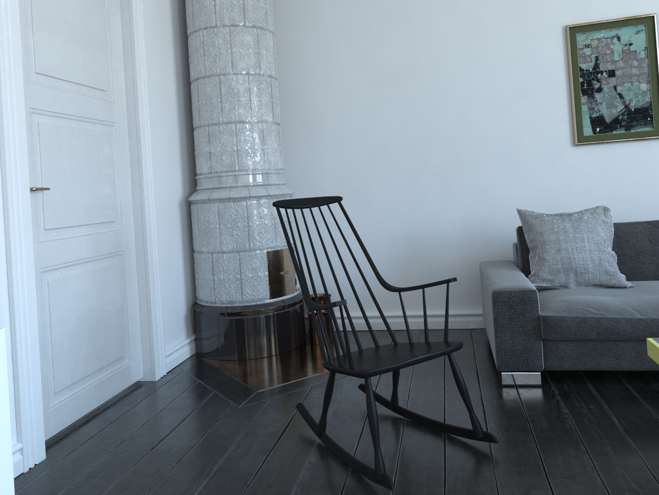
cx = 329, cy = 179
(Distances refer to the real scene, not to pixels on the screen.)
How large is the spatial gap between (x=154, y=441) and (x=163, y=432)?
0.09 m

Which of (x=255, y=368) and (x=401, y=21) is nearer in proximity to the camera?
(x=255, y=368)

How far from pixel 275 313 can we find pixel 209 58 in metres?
1.70

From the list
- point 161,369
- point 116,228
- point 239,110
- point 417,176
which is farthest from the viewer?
point 417,176

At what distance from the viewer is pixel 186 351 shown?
3.67 metres

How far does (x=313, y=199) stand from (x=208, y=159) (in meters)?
1.18

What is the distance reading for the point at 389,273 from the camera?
4.08 m

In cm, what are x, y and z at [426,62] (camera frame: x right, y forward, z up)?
(69, 402, 83)

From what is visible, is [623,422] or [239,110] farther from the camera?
[239,110]

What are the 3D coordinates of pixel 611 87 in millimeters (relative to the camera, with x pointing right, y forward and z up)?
(1882, 3779, 612)

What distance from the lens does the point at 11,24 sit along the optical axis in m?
2.35

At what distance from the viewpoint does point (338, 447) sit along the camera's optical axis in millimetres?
2197

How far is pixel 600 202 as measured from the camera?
3794 millimetres

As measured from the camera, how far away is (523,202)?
12.8 feet

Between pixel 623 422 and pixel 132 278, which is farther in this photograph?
pixel 132 278

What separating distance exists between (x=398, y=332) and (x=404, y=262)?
49 centimetres

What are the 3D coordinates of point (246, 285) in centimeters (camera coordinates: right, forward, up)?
(-53, 360, -67)

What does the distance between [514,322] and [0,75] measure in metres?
2.55

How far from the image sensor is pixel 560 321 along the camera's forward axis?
2727 mm

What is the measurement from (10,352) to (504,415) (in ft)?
6.80

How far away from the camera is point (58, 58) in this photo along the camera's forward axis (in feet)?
9.02

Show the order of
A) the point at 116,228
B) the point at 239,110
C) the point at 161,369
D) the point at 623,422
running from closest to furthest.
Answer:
the point at 623,422, the point at 116,228, the point at 161,369, the point at 239,110

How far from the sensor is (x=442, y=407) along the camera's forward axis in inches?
103
